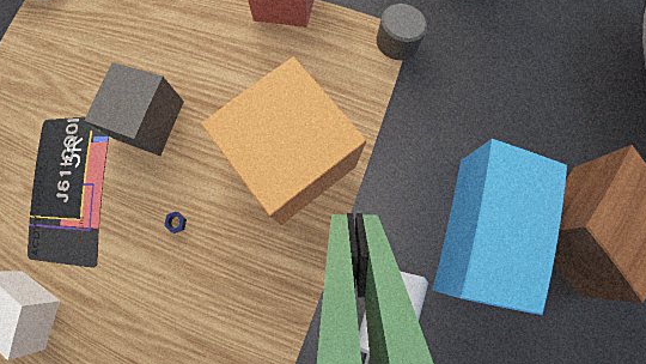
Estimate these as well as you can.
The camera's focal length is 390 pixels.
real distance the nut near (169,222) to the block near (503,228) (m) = 0.156
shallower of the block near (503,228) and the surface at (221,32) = block near (503,228)
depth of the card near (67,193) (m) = 0.188
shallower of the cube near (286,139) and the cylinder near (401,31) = cube
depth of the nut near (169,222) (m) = 0.184
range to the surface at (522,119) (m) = 0.202
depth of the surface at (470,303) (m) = 0.183
